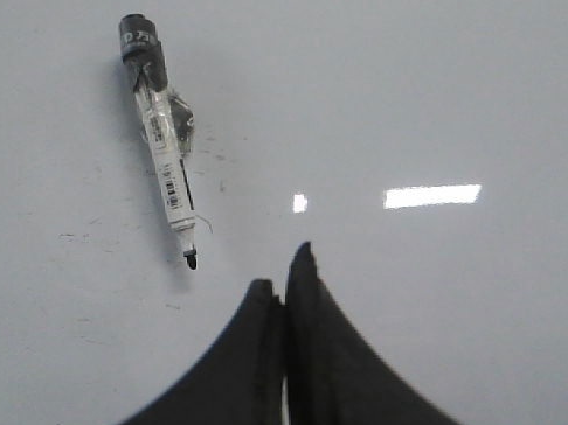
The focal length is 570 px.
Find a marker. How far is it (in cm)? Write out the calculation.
Pixel: (165, 115)
Edge pixels: (137, 15), (194, 223)
Apparent size = sqrt((194 - 137)**2 + (223 - 15)**2) = 216 px
Real size ~ 11.4 cm
Distance = focal length * real size / apparent size = 570 * 11.4 / 216 = 30.1 cm
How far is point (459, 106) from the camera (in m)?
0.336
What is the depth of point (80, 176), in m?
0.324
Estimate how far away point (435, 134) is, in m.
0.334
